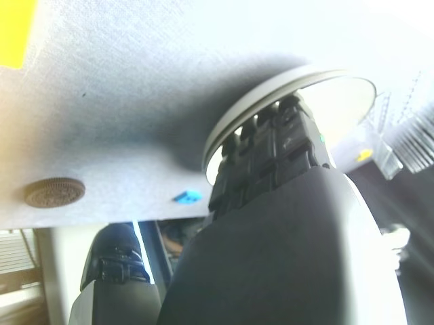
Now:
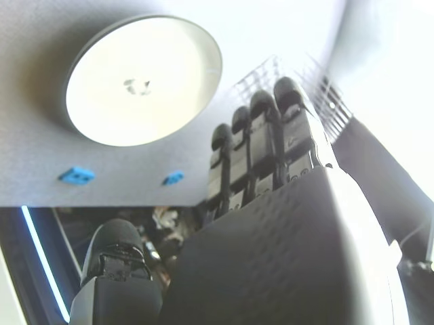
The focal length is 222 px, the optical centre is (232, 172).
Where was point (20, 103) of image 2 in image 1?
[161, 148]
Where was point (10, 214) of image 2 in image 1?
hidden
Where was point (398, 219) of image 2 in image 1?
out of view
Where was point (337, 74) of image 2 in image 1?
out of view
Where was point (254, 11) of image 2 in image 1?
[419, 32]
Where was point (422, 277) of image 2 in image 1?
out of view
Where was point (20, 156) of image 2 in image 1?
[149, 187]
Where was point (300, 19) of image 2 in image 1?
out of view
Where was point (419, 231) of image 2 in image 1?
out of view
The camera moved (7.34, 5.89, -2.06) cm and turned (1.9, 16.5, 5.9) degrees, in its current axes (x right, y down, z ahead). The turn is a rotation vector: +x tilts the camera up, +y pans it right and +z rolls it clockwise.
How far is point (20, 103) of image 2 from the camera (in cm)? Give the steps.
Same point in image 1: (161, 148)
Lens distortion: small
With the camera's turn undone = (161, 148) rotated by (-1.9, -16.5, -5.9) degrees = (79, 165)
Disparity in y = 165 - 103 = 62 px
Pixels from centre = 165 - 172 = -7 px
Depth = (focal length × move down - pixels from centre × move ahead) / disparity = (222 × 5.89 - (-7) × (-2.06)) / 62 = (1307.58 - 14.42) / 62 = 1293.16 / 62 = 20.9 cm
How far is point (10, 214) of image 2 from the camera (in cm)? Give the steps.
Same point in image 1: hidden, so can't triangulate
Depth by eye ≈ 50.0 cm
